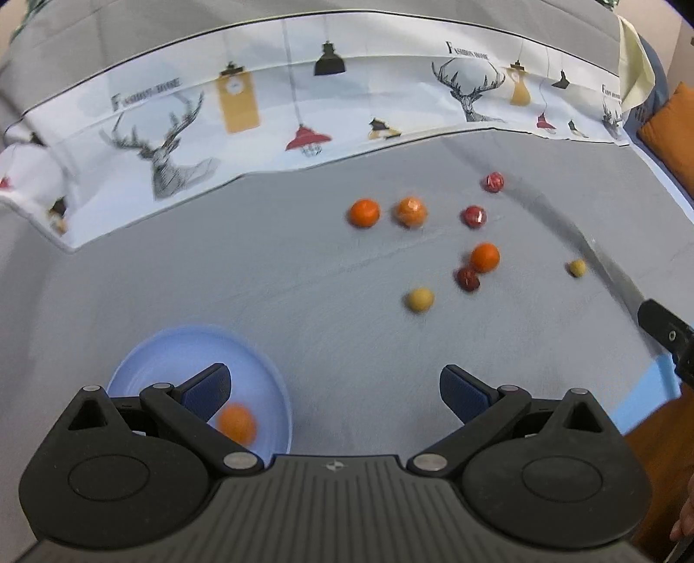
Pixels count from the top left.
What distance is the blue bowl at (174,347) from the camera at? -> Somewhere near 29.9 cm.
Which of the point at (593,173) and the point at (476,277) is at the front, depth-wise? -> The point at (476,277), it seems.
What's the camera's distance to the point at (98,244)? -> I'd estimate 39.3 cm.
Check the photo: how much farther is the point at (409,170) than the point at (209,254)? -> 9.0 cm farther.
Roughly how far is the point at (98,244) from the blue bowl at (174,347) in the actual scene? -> Looks like 25.5 cm.
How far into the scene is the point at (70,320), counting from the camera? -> Approximately 31.4 cm.
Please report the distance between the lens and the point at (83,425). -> 6.6 cm.
